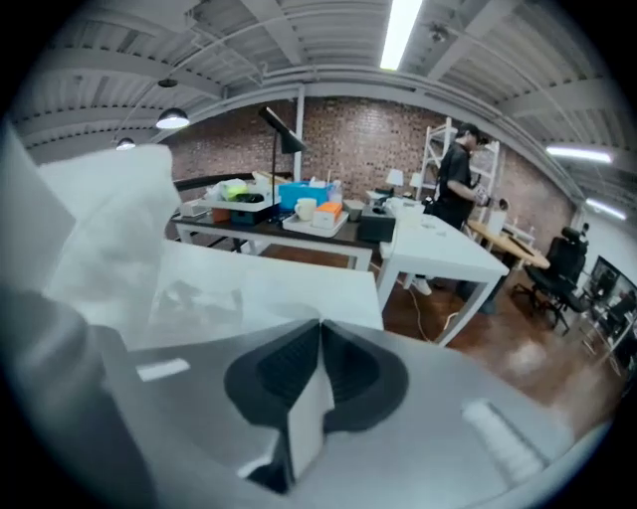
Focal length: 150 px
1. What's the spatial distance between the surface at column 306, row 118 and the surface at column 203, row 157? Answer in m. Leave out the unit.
2.59
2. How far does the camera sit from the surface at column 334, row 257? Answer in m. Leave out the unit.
1.86
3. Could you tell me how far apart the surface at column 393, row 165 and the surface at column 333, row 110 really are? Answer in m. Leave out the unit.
1.35
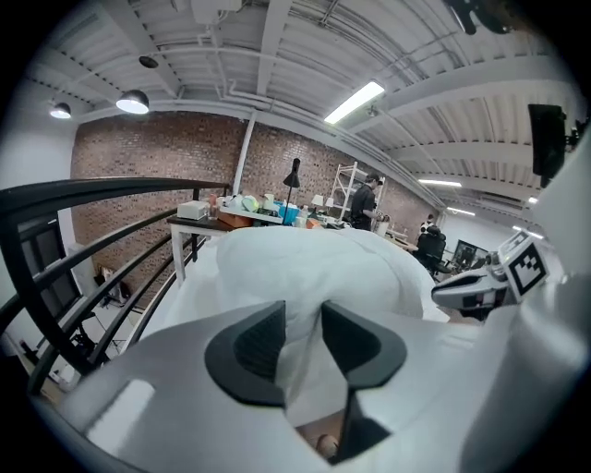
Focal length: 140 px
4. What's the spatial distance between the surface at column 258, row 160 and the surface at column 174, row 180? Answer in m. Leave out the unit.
2.19
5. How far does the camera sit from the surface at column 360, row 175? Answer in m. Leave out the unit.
2.84
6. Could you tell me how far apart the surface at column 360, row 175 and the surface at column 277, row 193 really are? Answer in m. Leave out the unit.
1.88
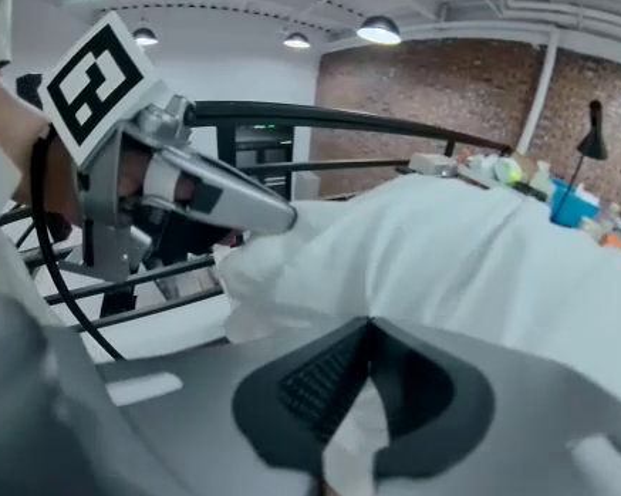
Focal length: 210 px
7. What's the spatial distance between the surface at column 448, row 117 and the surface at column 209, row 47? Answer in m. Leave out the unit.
5.27
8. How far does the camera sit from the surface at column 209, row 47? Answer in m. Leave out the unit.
3.59
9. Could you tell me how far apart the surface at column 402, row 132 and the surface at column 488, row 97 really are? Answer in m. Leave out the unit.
2.32
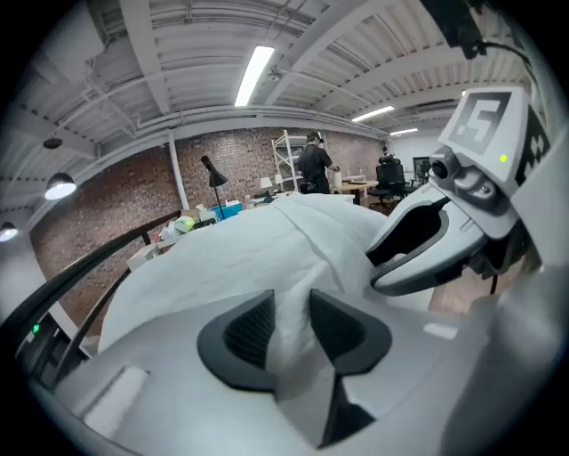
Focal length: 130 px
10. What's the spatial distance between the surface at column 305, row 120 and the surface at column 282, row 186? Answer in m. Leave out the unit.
2.08
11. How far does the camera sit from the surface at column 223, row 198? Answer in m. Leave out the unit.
2.62
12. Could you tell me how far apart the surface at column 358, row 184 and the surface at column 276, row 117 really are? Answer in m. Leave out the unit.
2.58
